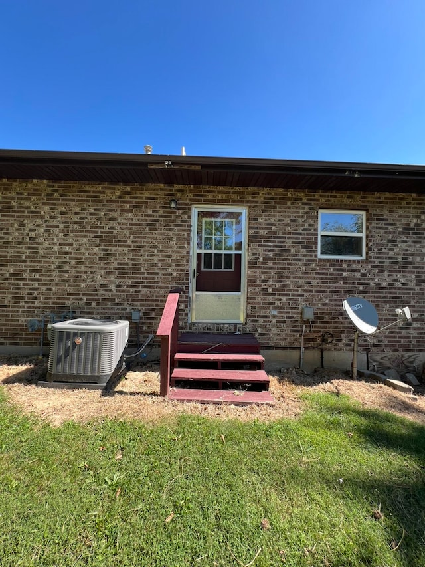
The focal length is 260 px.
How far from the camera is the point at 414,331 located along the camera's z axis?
4883 mm

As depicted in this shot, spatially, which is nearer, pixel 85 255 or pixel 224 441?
pixel 224 441

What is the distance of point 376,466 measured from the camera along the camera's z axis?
218 cm

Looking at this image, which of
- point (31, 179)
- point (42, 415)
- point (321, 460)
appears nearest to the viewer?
point (321, 460)

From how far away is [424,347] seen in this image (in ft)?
16.0

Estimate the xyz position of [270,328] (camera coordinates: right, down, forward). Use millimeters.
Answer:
(1052, 818, 4738)

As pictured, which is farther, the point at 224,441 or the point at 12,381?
the point at 12,381

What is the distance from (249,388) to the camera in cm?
353

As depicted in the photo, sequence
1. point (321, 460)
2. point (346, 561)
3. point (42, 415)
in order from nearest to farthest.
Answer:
point (346, 561) → point (321, 460) → point (42, 415)

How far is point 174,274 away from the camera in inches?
186

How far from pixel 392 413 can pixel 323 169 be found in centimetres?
349

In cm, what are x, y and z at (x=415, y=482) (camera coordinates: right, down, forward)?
(158, 154, 203)

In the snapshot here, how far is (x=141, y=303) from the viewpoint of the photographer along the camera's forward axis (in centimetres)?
468

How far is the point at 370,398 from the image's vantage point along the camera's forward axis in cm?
353

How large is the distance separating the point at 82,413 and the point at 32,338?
261 cm

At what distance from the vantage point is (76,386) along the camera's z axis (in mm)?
3357

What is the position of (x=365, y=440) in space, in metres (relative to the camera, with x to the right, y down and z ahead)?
(1.48, 1.51, 2.53)

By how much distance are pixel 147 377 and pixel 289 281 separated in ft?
9.61

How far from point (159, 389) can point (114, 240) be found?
2.72 metres

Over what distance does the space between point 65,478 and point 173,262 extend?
3354mm

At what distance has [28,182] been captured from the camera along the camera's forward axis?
4.64 meters

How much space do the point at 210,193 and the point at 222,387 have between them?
327 centimetres

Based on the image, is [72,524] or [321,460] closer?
[72,524]
